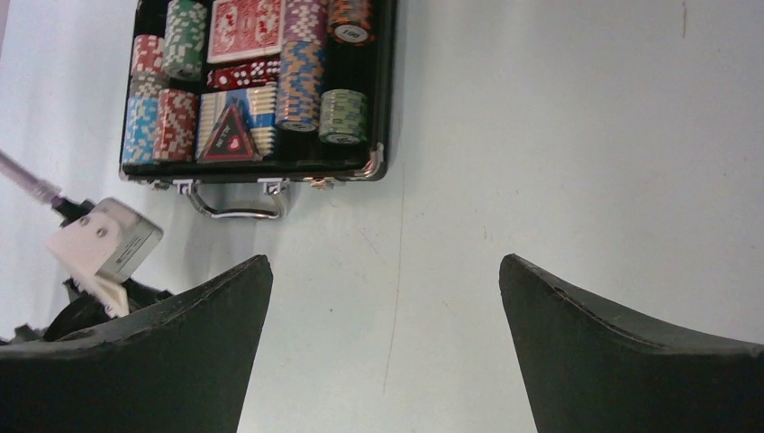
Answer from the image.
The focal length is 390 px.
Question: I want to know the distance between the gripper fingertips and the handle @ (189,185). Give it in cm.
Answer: Measured at the fingertips, my distance to the handle @ (189,185) is 28.9 centimetres.

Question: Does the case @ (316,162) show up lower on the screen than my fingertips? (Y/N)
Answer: N.

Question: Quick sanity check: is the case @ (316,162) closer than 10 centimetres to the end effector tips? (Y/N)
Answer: N

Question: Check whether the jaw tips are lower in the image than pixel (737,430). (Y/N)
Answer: N.

